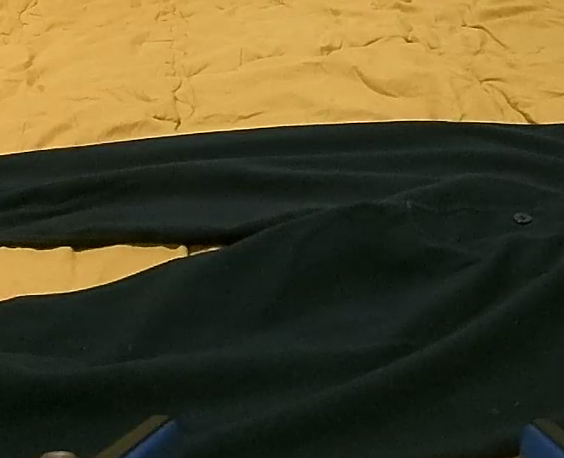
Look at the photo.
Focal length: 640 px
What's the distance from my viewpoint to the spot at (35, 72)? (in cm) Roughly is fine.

~83 cm

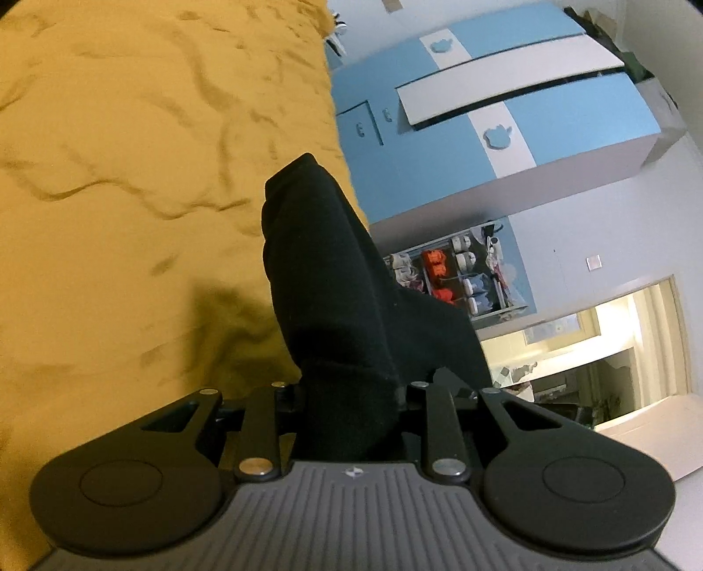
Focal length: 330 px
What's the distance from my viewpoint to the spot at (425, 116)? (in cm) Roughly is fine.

~152 cm

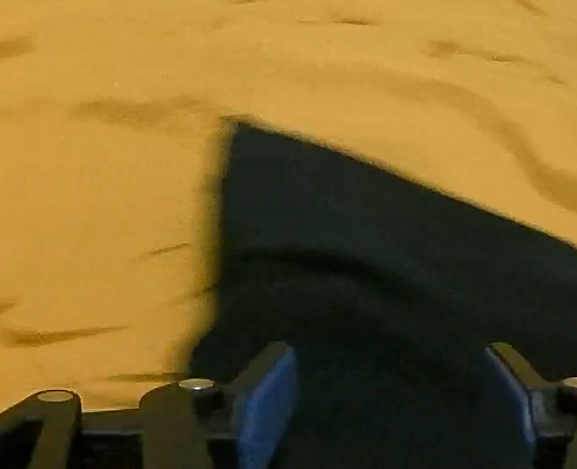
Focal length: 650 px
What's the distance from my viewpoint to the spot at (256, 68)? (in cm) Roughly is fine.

~39 cm

